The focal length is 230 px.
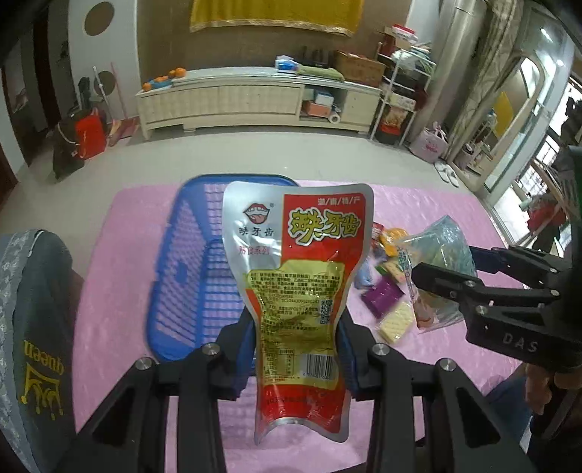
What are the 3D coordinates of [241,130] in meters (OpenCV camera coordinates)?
(-0.336, -0.723, 1.423)

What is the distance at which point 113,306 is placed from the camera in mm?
280

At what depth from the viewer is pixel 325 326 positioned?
0.099 meters

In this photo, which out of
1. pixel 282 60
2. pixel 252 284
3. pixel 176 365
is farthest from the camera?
pixel 282 60

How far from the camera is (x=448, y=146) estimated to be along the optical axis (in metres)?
1.565

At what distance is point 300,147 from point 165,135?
938 millimetres

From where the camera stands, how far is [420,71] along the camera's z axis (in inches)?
44.05

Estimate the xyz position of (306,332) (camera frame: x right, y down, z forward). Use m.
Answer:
(0.007, 0.044, 0.099)

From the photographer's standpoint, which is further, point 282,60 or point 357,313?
point 282,60

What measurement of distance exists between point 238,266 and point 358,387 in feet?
0.240

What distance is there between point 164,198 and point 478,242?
802 mm

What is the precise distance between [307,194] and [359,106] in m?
1.675

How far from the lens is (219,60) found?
4.050 feet

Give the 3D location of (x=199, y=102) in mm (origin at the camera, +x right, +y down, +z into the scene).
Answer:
(-573, -844, 1189)

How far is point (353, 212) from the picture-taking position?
9.8 centimetres

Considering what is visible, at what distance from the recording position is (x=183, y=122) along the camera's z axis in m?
1.266

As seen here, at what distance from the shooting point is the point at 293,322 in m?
0.100

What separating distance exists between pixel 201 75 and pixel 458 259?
1543 millimetres

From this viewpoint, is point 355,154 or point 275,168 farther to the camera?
point 355,154

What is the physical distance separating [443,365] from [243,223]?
0.106m

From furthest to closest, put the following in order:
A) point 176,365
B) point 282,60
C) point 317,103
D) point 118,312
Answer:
point 317,103 → point 282,60 → point 118,312 → point 176,365

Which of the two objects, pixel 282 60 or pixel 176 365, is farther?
pixel 282 60

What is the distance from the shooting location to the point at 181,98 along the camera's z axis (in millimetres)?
1124
